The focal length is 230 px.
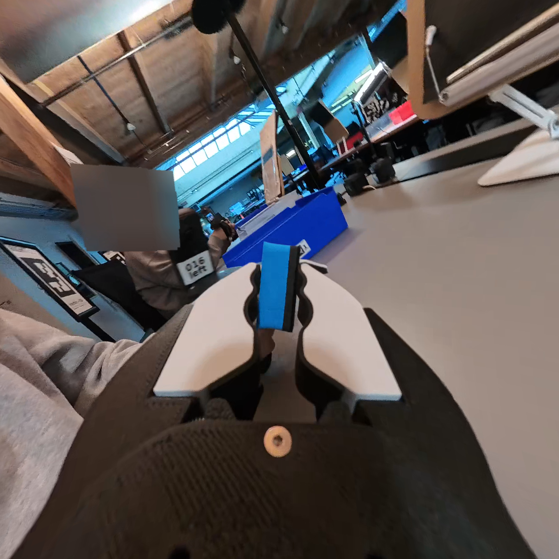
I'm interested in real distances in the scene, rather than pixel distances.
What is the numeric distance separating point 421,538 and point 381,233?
1.453 feet

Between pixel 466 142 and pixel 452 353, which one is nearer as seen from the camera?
pixel 452 353

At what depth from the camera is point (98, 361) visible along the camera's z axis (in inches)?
13.76

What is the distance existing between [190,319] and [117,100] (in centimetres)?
537.1

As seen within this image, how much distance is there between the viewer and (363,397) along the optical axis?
0.209 feet

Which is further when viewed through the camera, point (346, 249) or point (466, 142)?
point (466, 142)

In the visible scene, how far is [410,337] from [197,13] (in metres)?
2.025

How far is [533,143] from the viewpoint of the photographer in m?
0.359

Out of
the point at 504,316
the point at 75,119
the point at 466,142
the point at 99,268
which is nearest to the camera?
the point at 504,316

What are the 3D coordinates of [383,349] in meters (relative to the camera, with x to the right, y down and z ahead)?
(0.035, 0.023, 0.078)

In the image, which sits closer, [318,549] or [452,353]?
[318,549]

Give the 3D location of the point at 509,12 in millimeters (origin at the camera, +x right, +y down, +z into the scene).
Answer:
(232, -269, 237)

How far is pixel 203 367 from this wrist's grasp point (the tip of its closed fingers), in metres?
0.086

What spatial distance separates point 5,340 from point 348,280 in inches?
17.25

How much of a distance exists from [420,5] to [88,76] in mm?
3914

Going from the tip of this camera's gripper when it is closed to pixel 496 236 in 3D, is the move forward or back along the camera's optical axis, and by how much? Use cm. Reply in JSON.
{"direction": "forward", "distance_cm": 10.8}

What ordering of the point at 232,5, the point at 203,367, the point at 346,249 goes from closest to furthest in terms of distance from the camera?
1. the point at 203,367
2. the point at 346,249
3. the point at 232,5

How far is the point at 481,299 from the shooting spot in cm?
20.4

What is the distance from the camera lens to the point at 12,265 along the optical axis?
316.6 cm

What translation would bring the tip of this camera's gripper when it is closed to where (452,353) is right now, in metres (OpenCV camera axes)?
(0.133, 0.064, 0.035)

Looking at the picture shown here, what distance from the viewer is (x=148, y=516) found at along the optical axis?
40mm

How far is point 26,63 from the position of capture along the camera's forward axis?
1.591 m

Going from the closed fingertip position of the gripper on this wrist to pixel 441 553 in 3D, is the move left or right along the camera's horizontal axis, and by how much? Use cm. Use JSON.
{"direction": "right", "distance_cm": 2.6}

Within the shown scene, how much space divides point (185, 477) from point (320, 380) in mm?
39

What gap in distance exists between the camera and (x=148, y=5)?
1738 millimetres

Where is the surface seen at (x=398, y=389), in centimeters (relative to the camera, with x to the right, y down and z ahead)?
(3.3, 3.1, 6.6)

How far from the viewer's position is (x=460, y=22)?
27.7 cm
